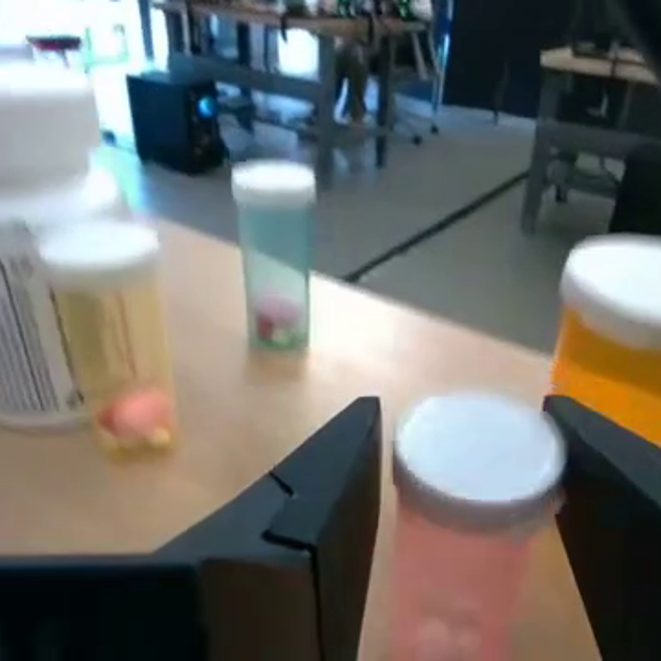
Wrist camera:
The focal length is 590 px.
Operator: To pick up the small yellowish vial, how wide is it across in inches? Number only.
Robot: 0.9
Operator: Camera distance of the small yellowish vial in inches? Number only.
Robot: 5.2
